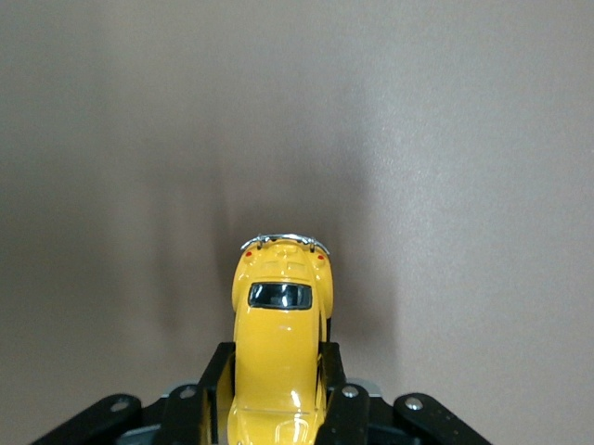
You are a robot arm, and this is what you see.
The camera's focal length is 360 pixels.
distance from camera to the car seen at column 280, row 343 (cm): 14.0
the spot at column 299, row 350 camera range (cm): 14.0
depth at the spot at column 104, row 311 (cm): 18.7
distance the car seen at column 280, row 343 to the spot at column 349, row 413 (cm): 4.4
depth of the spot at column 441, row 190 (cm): 16.7
